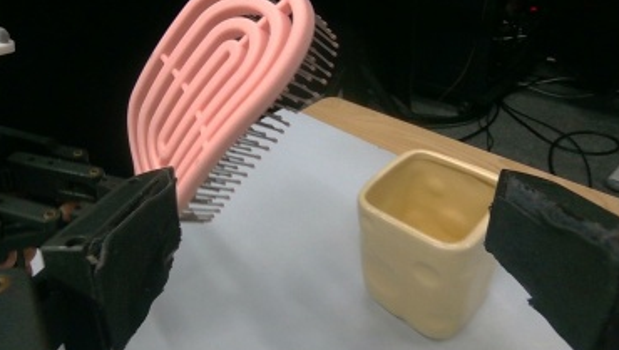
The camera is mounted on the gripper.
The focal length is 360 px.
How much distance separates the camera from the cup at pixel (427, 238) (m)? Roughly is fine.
0.22 metres
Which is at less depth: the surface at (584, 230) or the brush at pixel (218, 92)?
the surface at (584, 230)
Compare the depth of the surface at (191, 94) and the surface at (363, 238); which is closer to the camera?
the surface at (191, 94)
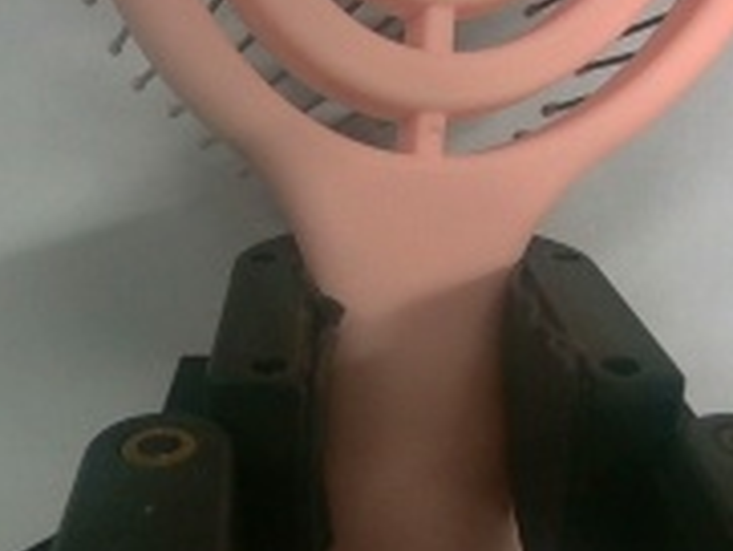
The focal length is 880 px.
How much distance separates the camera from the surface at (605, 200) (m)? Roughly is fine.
0.13 metres
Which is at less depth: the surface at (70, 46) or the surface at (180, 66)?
the surface at (180, 66)
